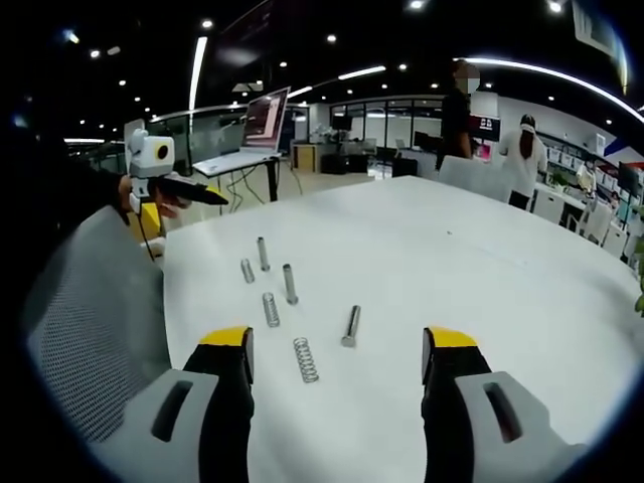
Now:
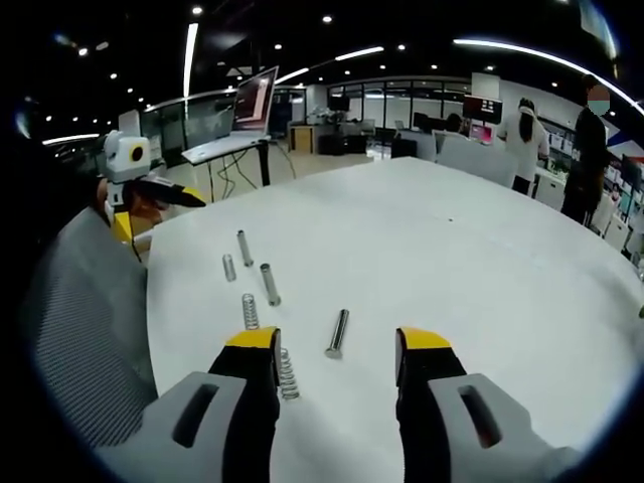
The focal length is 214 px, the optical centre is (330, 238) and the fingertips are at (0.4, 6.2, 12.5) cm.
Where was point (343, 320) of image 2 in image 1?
[355, 315]
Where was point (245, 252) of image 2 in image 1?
[263, 257]
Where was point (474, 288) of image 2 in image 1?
[473, 291]
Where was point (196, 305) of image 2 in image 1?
[217, 303]
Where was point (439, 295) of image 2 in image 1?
[441, 296]
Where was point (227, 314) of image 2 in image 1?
[247, 312]
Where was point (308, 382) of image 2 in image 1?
[325, 368]
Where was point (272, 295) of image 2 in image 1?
[290, 294]
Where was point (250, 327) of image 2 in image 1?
[270, 322]
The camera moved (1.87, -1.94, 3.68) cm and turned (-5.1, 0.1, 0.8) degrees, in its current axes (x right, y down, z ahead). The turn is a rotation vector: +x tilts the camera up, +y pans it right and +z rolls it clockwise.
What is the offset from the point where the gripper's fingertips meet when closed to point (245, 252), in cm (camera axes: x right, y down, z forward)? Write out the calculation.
Same point in image 1: (263, 257)
Lens distortion: too large to triangulate
Depth ≈ 30.2 cm
Right of the camera ≈ -12.8 cm
Down from the camera ≈ 2.0 cm
Offset = (right, down, depth) − fingertips = (-12.8, 2.0, 30.2) − (0.4, 6.2, 12.5) = (-13.2, -4.2, 17.7) cm
Between the fingers? no
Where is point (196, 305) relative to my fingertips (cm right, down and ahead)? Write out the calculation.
Same point in image 1: (217, 303)
Lens distortion: too large to triangulate
Depth ≈ 24.4 cm
Right of the camera ≈ -18.6 cm
Down from the camera ≈ 9.3 cm
Offset = (right, down, depth) − fingertips = (-18.6, 9.3, 24.4) − (0.4, 6.2, 12.5) = (-19.0, 3.1, 11.9) cm
Between the fingers? no
